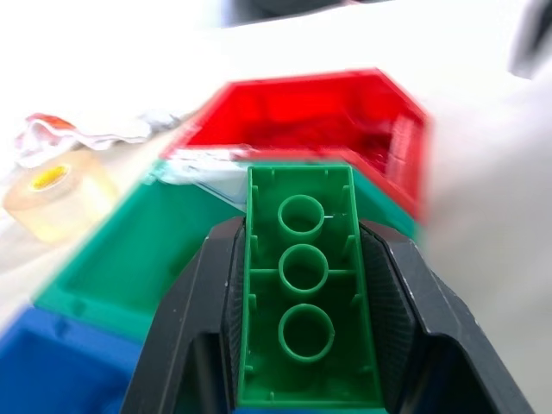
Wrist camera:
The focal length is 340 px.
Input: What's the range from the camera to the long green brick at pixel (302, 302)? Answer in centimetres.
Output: 7.8
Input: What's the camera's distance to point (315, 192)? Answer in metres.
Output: 0.092
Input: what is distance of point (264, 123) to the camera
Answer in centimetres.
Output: 32.6
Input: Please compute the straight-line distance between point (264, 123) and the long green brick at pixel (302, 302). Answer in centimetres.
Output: 27.0
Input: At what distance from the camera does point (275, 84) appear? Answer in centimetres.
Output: 30.1
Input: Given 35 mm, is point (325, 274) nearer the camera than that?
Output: no
